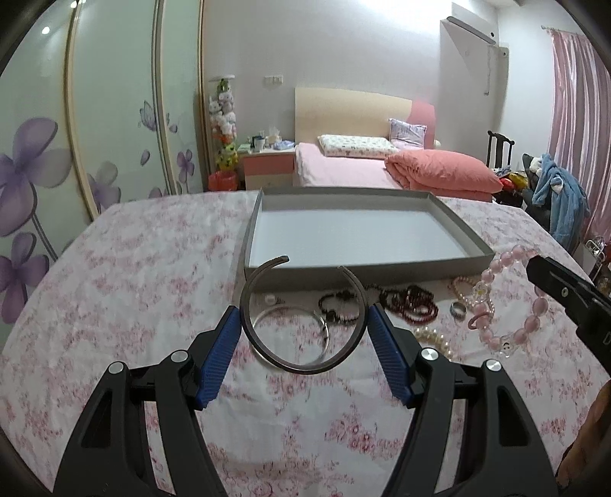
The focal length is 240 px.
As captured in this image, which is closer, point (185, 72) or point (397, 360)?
point (397, 360)

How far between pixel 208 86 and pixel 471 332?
94.59 inches

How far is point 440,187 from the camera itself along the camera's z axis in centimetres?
114.5

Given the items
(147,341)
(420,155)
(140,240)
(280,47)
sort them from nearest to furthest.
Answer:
(147,341) → (140,240) → (420,155) → (280,47)

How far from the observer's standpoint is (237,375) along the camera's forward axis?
16.6 cm

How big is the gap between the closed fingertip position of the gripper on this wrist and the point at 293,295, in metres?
0.113

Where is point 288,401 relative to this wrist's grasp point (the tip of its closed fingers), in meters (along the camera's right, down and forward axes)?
(-0.012, 0.081, 0.020)

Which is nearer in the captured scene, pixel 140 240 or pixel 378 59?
pixel 140 240

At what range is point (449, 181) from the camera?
1.119 m

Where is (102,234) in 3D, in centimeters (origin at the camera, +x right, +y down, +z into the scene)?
(-39.7, -2.7, 33.4)

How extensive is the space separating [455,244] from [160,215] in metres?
0.527

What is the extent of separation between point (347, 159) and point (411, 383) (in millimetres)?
1864

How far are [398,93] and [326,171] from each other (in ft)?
4.616

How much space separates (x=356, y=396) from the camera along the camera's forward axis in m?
0.154

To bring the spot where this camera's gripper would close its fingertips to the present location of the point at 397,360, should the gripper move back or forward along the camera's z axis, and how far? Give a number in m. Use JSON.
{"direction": "back", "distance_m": 0.056}

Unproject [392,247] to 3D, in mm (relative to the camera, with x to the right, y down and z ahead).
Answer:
(122, -1, 313)

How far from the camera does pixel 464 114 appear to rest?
1.985 metres

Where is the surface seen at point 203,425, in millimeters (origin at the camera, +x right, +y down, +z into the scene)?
(-76, 132, 127)

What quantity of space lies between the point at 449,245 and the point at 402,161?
4.000ft

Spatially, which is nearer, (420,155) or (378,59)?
(420,155)

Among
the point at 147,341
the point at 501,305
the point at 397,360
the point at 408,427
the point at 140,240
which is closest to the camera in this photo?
the point at 397,360

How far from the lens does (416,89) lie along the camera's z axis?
6.083 feet

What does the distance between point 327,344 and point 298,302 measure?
5.5 centimetres

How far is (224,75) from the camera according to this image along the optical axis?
163.0 cm

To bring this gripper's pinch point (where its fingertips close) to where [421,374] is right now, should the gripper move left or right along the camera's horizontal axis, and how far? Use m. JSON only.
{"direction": "right", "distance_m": 0.041}

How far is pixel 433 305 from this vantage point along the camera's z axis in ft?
0.744

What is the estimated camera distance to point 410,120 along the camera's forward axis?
1.986 m
